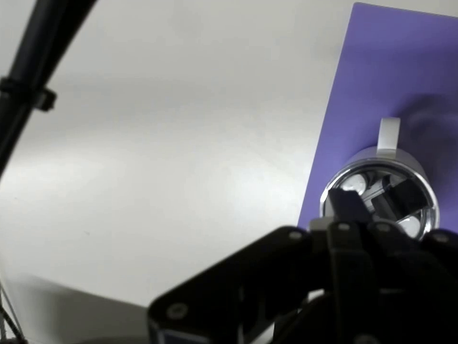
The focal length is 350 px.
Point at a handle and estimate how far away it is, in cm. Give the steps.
Pixel: (388, 134)
Edges: (385, 156), (391, 117)
Span in pixels = √((391 - 385)² + (156 - 117)²) = 39 px
Physical span ≈ 3.1 cm
Depth = focal length × physical span / span in pixels = 350 × 3.1 / 39 = 27.8 cm
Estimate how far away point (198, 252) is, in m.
0.439
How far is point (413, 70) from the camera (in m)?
0.327
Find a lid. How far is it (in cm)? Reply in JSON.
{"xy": [384, 178], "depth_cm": 26.6}
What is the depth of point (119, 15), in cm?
41.4
